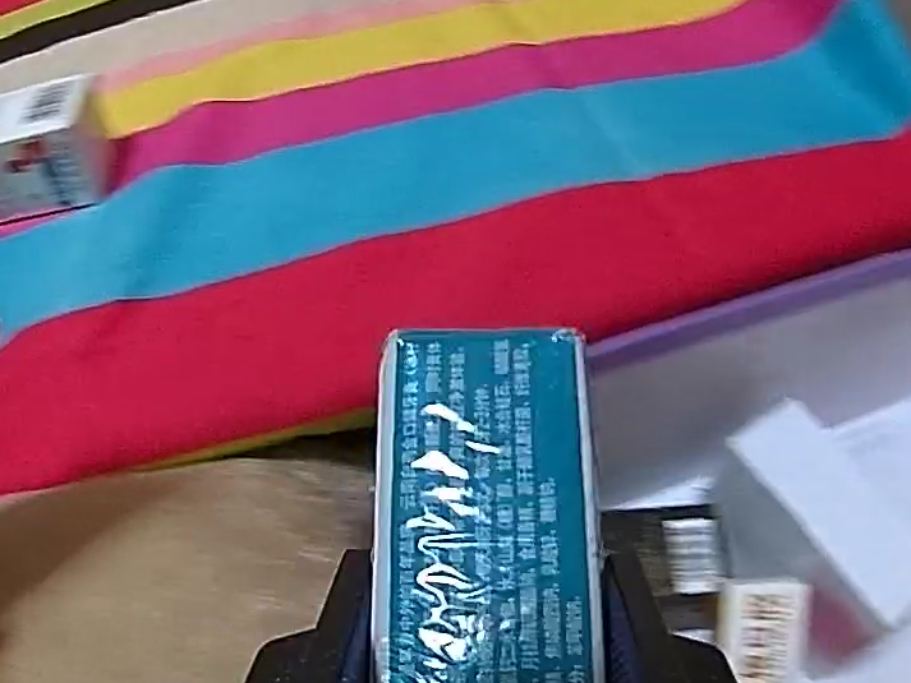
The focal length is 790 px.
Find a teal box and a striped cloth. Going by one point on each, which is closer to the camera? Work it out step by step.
Teal box: at (488, 635), depth ≈ 9.6 cm
Striped cloth: at (460, 0), depth ≈ 37.3 cm
Compare the depths: 9.6 < 37.3
Closer: teal box
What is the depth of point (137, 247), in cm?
26.6
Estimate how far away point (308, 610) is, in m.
0.166
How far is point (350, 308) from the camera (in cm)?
25.0
